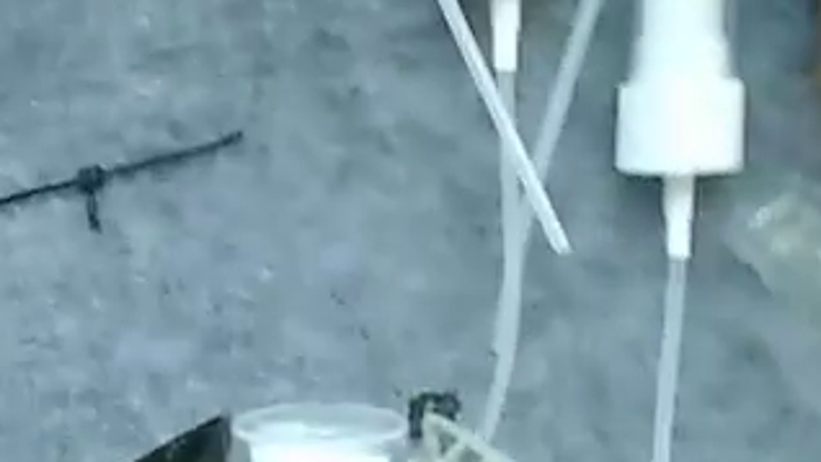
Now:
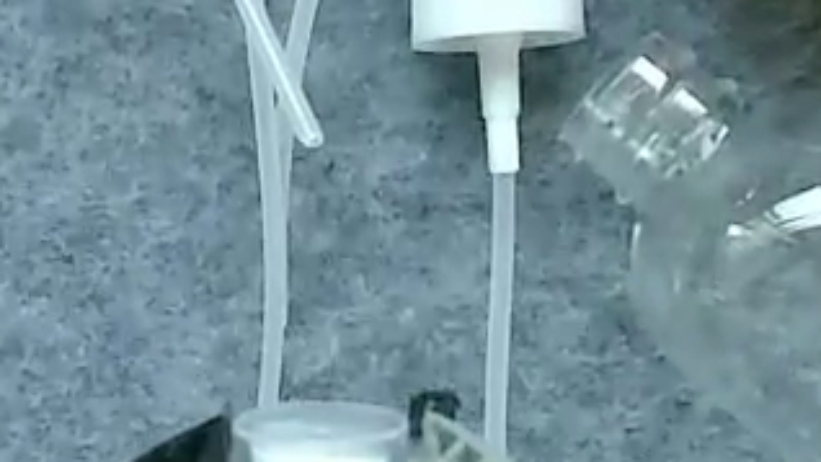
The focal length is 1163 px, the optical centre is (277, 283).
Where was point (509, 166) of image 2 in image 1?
[683, 253]
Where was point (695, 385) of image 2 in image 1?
[802, 403]
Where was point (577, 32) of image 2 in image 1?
[738, 167]
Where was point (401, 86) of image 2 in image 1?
[600, 189]
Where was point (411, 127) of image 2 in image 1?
[606, 219]
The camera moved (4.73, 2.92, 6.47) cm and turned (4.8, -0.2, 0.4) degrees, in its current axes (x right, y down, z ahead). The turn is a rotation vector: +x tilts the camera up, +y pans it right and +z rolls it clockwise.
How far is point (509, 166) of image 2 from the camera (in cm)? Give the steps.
In image 1: (683, 253)
Lens distortion: small
Without the rotation = (683, 253) rotated by (-4.8, 0.2, -0.4) degrees = (688, 348)
Disparity in y = 348 - 166 = 182 px
Pixels from centre = 348 - 283 = 65 px
Depth = (focal length * move down - pixels from centre * move ahead) / disparity = (1163 * 2.92 - 65 * 6.47) / 182 = (3395.96 - 420.55) / 182 = 2975.41 / 182 = 16.3 cm
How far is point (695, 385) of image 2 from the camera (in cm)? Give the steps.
In image 1: (802, 403)
Lens distortion: small
Without the rotation = (802, 403) rotated by (-4.8, 0.2, -0.4) degrees = (815, 499)
Disparity in x = 815 - 695 = 120 px
Pixels from centre = 815 - 277 = 538 px
Depth = (focal length * move right - pixels from centre * move ahead) / disparity = (1163 * 4.73 - 538 * 6.47) / 120 = (5500.99 - 3480.86) / 120 = 2020.13 / 120 = 16.8 cm
